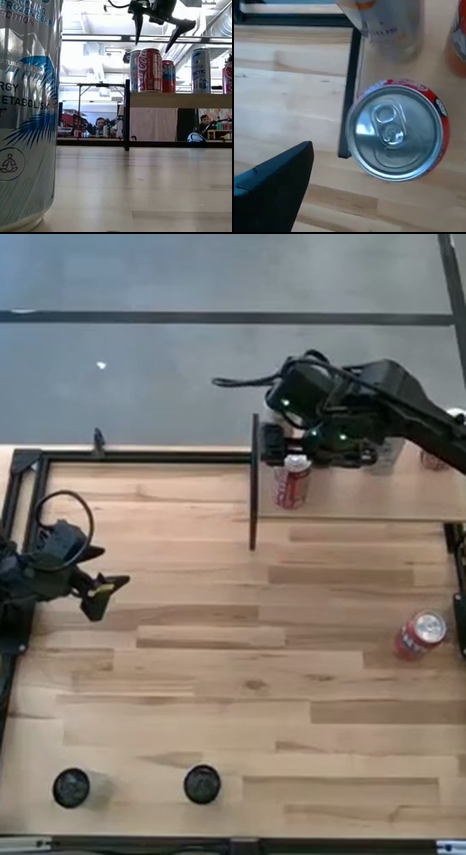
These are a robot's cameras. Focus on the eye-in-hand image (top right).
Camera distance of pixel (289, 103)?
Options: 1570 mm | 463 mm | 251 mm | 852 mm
463 mm

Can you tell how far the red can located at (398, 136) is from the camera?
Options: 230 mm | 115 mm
115 mm

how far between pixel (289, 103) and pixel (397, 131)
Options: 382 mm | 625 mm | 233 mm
382 mm

